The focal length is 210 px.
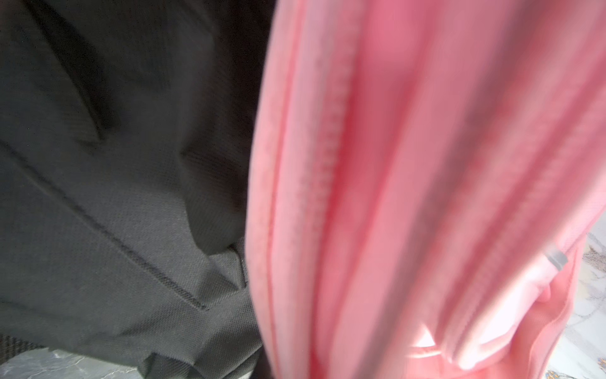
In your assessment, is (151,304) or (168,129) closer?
(168,129)

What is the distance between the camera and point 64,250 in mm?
81

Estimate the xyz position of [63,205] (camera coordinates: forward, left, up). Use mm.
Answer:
(76, 87, -6)

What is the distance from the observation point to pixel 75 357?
10.5cm

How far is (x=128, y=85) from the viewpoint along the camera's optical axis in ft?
0.22

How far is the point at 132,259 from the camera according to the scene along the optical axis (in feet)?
0.30

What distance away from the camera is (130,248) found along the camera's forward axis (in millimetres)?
89

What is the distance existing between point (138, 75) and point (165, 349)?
12.7 centimetres

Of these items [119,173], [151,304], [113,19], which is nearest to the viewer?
[113,19]

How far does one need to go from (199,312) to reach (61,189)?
8.1 cm

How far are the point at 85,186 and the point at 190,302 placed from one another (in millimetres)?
70

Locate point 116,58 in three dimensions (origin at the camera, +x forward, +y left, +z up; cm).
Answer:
(6.1, 5.5, 3.5)

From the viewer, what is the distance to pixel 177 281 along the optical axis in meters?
0.10

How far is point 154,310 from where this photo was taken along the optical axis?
0.342 ft

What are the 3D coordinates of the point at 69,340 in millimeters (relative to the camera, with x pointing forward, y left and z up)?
(94, 106, -63)

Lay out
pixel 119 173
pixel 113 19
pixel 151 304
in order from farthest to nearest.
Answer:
pixel 151 304 > pixel 119 173 > pixel 113 19

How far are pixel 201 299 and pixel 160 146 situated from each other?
0.260 ft

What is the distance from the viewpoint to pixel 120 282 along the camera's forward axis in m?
0.09

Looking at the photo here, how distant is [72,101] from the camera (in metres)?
0.06

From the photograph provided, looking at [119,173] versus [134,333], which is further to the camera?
[134,333]

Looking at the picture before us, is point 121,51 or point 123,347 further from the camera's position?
point 123,347

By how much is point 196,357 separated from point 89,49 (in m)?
0.15
